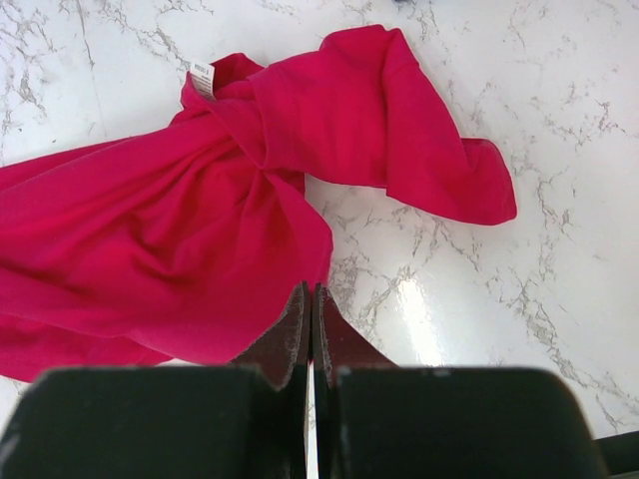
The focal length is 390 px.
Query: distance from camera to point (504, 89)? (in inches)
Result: That's 12.9 inches.
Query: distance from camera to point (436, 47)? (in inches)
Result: That's 13.2 inches.
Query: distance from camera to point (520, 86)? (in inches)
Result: That's 12.8 inches.
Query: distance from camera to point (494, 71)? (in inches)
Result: That's 12.9 inches.
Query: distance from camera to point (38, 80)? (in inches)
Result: That's 14.9 inches.
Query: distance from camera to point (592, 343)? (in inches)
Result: That's 12.0 inches.
